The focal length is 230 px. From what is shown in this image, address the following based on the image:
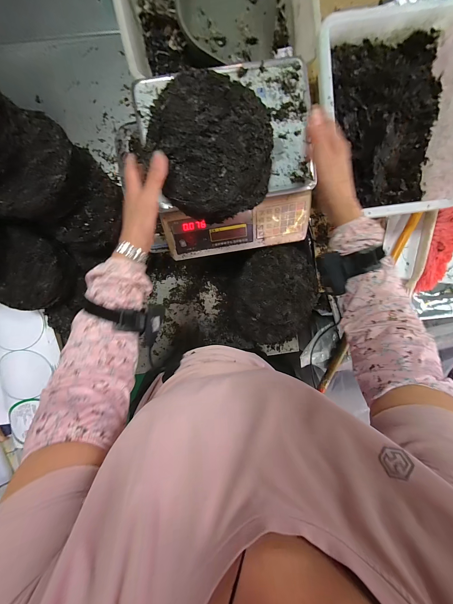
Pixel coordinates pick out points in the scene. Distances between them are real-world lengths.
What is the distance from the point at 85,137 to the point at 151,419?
31.77 inches

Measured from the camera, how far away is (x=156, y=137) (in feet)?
1.19

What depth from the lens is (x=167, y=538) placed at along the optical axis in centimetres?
16.2

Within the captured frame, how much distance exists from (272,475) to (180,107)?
485mm

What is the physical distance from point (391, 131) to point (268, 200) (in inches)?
10.82

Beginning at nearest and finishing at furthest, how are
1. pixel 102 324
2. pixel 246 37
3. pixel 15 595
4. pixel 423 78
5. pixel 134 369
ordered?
pixel 15 595
pixel 102 324
pixel 134 369
pixel 423 78
pixel 246 37

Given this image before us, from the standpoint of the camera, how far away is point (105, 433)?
0.852 feet

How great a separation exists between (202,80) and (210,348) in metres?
0.48

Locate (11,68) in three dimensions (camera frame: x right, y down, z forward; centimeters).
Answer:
(-58.0, -63.0, 62.9)

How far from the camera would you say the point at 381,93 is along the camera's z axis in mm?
463

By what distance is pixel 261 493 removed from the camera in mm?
184

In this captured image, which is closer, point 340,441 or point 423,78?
point 340,441

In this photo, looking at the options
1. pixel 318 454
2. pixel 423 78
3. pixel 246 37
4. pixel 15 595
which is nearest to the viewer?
pixel 15 595

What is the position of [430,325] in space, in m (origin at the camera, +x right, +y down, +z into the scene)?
(0.545, 0.064, 0.620)

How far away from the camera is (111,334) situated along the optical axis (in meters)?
0.33

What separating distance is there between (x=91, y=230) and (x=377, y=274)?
600mm

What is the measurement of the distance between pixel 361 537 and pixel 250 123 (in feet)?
1.57

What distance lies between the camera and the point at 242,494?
185 mm

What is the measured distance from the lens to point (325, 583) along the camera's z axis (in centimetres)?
14.3

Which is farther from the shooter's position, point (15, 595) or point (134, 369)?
point (134, 369)

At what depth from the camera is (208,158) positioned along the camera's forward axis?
0.36 meters

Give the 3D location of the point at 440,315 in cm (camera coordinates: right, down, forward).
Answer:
(55.1, 3.6, 59.9)

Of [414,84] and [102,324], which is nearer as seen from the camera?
[102,324]
